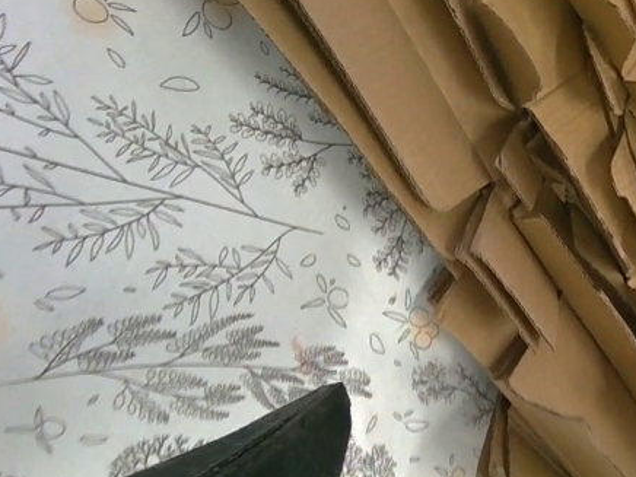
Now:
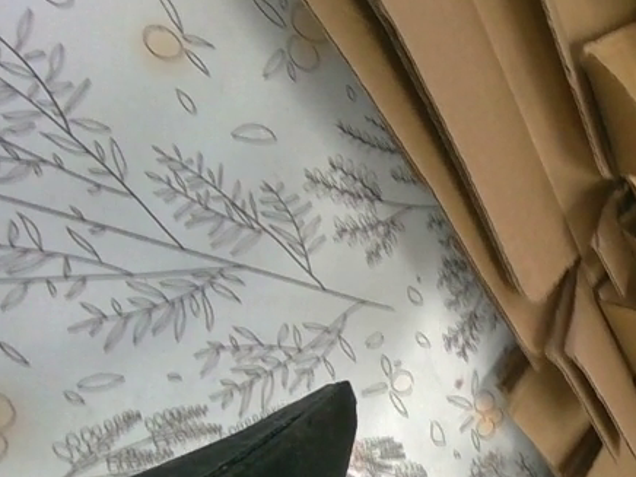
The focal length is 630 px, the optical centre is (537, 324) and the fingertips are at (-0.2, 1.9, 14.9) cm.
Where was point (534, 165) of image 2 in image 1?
[436, 99]
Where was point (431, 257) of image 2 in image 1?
[354, 189]
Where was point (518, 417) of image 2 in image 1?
[448, 325]
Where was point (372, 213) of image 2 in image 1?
[295, 151]
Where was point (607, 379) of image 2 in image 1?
[522, 282]
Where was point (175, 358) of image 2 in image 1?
[129, 274]
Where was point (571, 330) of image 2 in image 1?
[477, 233]
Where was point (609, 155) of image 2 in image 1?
[506, 88]
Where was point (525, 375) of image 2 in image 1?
[451, 287]
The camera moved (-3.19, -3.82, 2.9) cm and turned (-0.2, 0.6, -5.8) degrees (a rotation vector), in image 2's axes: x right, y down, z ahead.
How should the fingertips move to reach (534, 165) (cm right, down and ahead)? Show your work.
In image 1: (436, 99)
Lens distortion: small
Corrected for the turn = (436, 99) rotated by (0.2, -0.6, 5.8) degrees = (453, 87)
Parallax in x = 453 - 534 = -81 px
Pixels from centre = 453 - 537 = -84 px
Depth = (focal length * move right - pixels from centre * move ahead) / parallax = (630 * (-3.19) - (-84) * 2.9) / (-81) = (-2009.7 - (-243.6)) / (-81) = -1766.1 / (-81) = 21.8 cm
Right of the camera = (x - centre x) * depth / focal length = (534 - 537) * 21.8 / 630 = -0.1 cm
Down from the camera = (y - centre y) * depth / focal length = (165 - 324) * 21.8 / 630 = -5.5 cm
From the fingertips = (right, down, depth) - fingertips = (-0.1, -5.5, 21.8) - (-0.2, 1.9, 14.9) = (0.1, -7.4, 6.9) cm
Would the fingertips close on that exact spot? no
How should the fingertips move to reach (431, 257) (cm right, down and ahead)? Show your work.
In image 1: (354, 189)
Lens distortion: small
Corrected for the turn = (354, 189) rotated by (0.2, -0.6, 5.8) degrees = (361, 168)
Parallax in y = 168 - 257 = -89 px
Pixels from centre = 168 - 324 = -156 px
Depth = (focal length * move down - pixels from centre * move ahead) / parallax = (630 * (-3.82) - (-156) * 2.9) / (-89) = (-2406.6 - (-452.4)) / (-89) = -1954.2 / (-89) = 22.0 cm
Right of the camera = (x - centre x) * depth / focal length = (431 - 537) * 22.0 / 630 = -3.7 cm
Down from the camera = (y - centre y) * depth / focal length = (257 - 324) * 22.0 / 630 = -2.3 cm
From the fingertips = (right, down, depth) - fingertips = (-3.7, -2.3, 22.0) - (-0.2, 1.9, 14.9) = (-3.5, -4.2, 7.1) cm
Would the fingertips close on that exact spot? no
